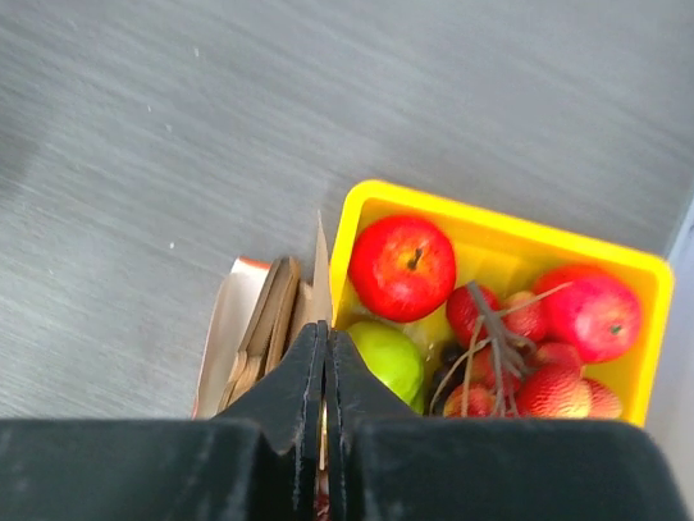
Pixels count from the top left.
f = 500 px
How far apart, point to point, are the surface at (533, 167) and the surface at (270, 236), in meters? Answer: approximately 0.227 meters
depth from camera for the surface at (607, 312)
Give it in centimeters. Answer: approximately 34.9 centimeters
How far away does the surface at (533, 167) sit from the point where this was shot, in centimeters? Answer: approximately 42.8 centimeters
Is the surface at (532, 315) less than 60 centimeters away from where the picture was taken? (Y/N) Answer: Y
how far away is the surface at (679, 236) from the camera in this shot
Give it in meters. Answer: approximately 0.447 meters
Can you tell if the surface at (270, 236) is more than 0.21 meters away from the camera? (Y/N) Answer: Y
